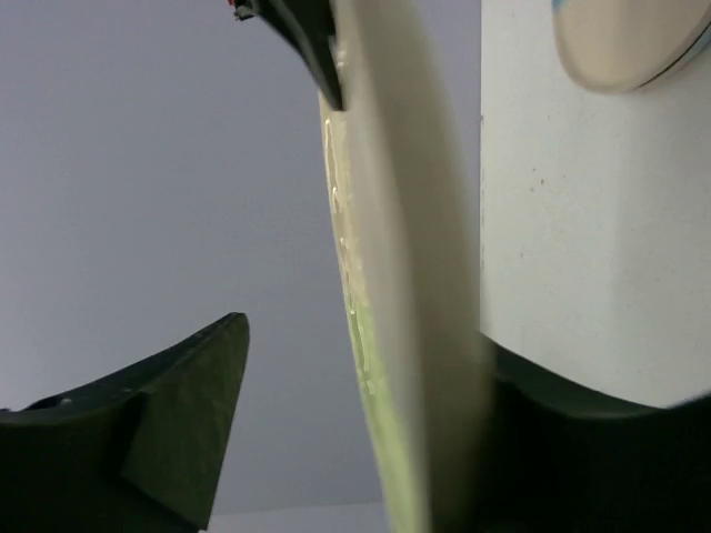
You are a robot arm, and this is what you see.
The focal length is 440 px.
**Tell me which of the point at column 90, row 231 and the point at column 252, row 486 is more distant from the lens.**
the point at column 252, row 486

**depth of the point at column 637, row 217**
0.341 meters

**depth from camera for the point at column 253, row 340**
0.729 meters

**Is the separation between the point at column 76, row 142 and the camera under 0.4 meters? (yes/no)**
no

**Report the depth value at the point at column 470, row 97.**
0.656 meters

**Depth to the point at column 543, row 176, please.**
0.485 meters

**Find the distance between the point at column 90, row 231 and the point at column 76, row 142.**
0.132 meters

